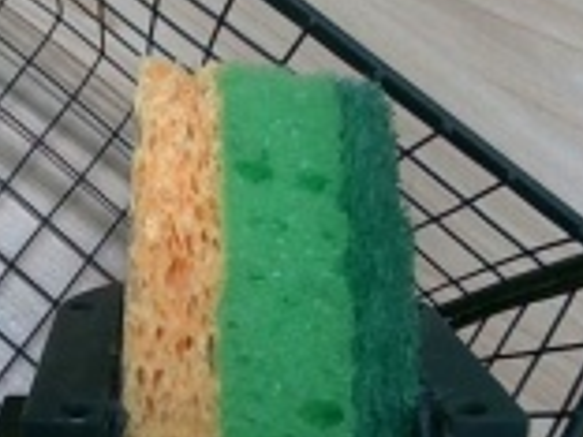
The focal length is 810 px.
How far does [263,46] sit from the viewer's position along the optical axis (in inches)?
8.20

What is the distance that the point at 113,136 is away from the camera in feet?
0.612

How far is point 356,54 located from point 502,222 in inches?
3.92

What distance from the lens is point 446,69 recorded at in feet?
0.733

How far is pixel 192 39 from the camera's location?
0.200 m

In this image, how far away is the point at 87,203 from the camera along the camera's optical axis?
18.2 cm

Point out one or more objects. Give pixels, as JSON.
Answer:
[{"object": "sponge", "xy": [267, 394]}]

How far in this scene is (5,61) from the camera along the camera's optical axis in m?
0.186

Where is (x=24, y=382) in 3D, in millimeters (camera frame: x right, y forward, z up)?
(-57, 165, -35)

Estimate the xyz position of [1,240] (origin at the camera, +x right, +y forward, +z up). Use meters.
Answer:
(-0.064, 0.173, -0.005)

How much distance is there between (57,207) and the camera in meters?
0.179

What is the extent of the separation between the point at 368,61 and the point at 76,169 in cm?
8.3

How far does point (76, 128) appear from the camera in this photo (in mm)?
186
